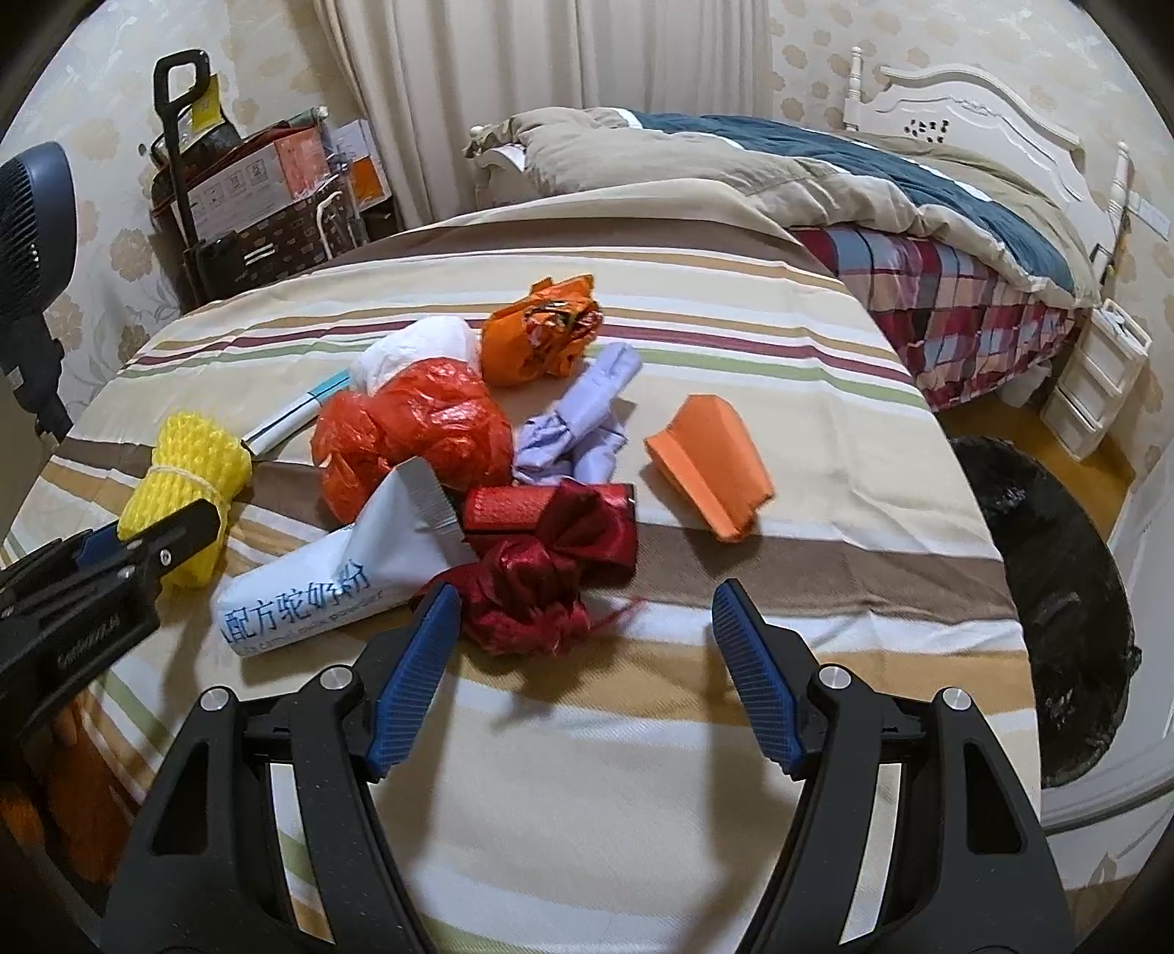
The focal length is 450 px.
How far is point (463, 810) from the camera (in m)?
0.092
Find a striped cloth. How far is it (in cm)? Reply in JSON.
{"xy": [593, 800], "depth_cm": 9.4}
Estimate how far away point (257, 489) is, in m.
0.173
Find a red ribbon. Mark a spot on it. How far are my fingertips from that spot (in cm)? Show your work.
Where the fingertips would meet: at (591, 598), depth ≈ 12.9 cm
Red ribbon: at (519, 597), depth ≈ 11.2 cm
Ahead = object depth - fingertip depth = 11.2 - 12.9 = -1.7 cm
Right of the fingertips ≈ -1.9 cm
Down from the fingertips ≈ -0.5 cm
Distance = sqrt(ahead^2 + right^2 + down^2) = sqrt((-1.7)^2 + (-1.9)^2 + (-0.5)^2) = 2.6 cm
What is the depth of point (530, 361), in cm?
19.0
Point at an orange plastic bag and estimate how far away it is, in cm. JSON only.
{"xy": [434, 412], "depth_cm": 13.9}
